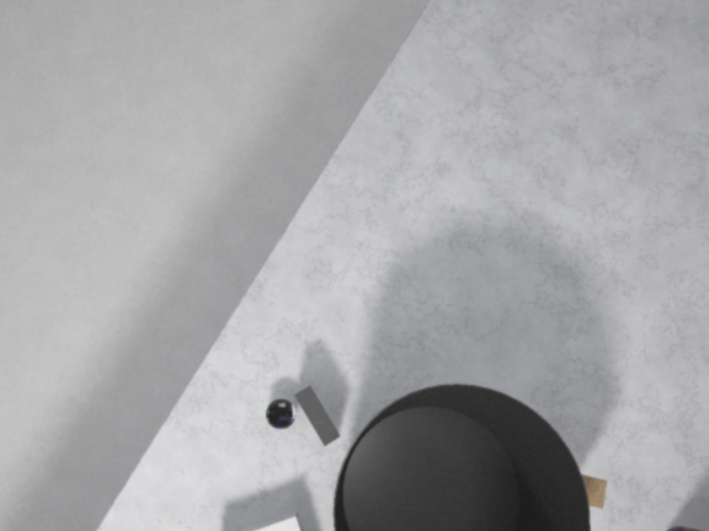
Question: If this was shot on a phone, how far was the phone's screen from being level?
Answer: 14°.

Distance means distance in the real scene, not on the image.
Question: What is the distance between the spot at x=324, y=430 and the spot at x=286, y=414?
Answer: 7.8 cm.

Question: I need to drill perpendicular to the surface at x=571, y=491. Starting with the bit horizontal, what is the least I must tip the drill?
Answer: 5°.

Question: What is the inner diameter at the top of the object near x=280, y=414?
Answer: 3.0 cm.

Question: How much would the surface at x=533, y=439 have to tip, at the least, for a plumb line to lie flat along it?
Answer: 5°.

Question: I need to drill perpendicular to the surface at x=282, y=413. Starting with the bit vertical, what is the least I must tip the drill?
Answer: 1°.

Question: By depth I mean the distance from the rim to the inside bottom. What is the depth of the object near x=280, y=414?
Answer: 2.5 cm.

